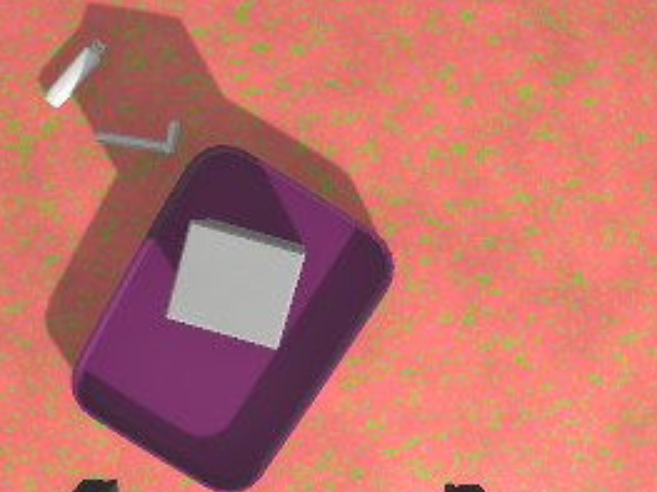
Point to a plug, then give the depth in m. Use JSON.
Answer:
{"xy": [76, 73], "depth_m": 0.313}

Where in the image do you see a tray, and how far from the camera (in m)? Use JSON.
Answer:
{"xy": [216, 378], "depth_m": 0.332}

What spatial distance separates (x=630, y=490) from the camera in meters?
0.353

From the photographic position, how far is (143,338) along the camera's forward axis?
329 millimetres

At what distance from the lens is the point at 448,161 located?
13.17 inches

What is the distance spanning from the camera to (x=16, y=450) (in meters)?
0.331

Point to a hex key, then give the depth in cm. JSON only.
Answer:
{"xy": [143, 141], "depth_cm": 32.0}

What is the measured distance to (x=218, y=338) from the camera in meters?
0.331

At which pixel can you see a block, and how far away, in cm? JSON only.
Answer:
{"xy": [236, 280], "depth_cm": 26.5}

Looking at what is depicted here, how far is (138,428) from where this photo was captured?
33.1 centimetres
